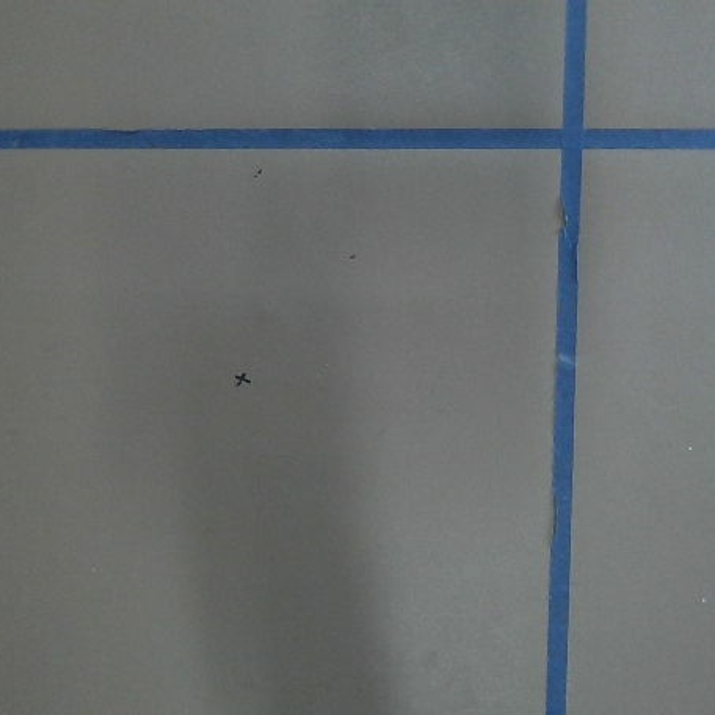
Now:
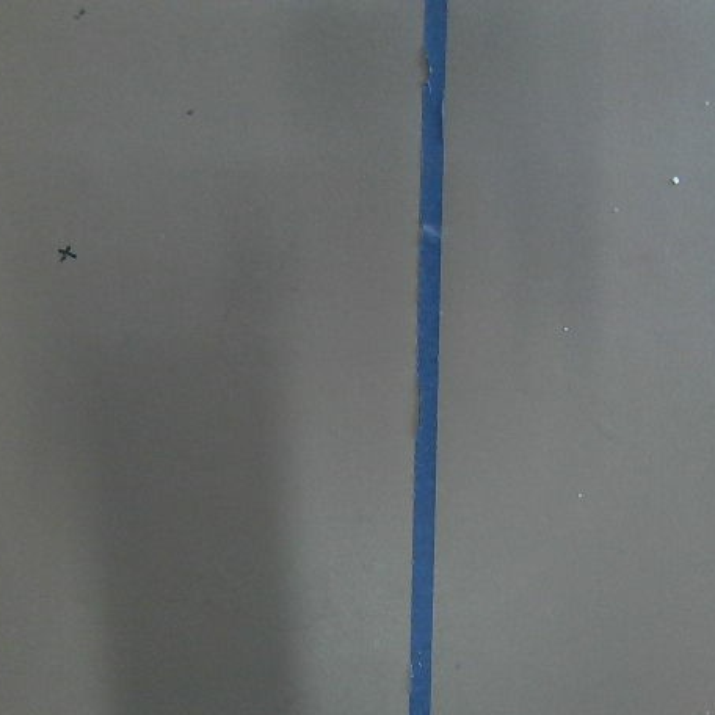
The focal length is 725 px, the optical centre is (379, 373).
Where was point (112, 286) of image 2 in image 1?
[281, 407]
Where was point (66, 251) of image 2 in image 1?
[242, 377]
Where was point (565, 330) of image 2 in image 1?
[689, 449]
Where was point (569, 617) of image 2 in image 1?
[693, 713]
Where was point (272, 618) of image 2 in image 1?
[418, 707]
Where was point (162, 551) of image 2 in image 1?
[320, 643]
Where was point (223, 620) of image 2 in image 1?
[374, 708]
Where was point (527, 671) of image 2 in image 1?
out of view
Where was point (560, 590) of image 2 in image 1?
[685, 688]
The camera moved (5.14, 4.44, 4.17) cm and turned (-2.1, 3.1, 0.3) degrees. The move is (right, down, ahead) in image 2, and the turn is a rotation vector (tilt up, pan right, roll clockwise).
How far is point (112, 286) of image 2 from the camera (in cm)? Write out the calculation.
Match in image 1: (281, 407)
Lens distortion: small
With the camera's turn undone = (281, 407) rotated by (2.1, -3.1, -0.3) degrees = (241, 381)
Disparity in x = 241 - 112 = 129 px
Pixels from centre = 241 - 379 = -138 px
Depth = (focal length * move right - pixels from centre * move ahead) / disparity = (725 * 5.14 - (-138) * 4.17) / 129 = (3726.5 - (-575.46)) / 129 = 4301.96 / 129 = 33.3 cm
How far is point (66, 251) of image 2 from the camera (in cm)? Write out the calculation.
Match in image 1: (242, 377)
Lens distortion: small
With the camera's turn undone = (242, 377) rotated by (2.1, -3.1, -0.3) degrees = (201, 351)
Disparity in x = 201 - 66 = 135 px
Pixels from centre = 201 - 379 = -178 px
Depth = (focal length * move right - pixels from centre * move ahead) / disparity = (725 * 5.14 - (-178) * 4.17) / 135 = (3726.5 - (-742.26)) / 135 = 4468.76 / 135 = 33.1 cm
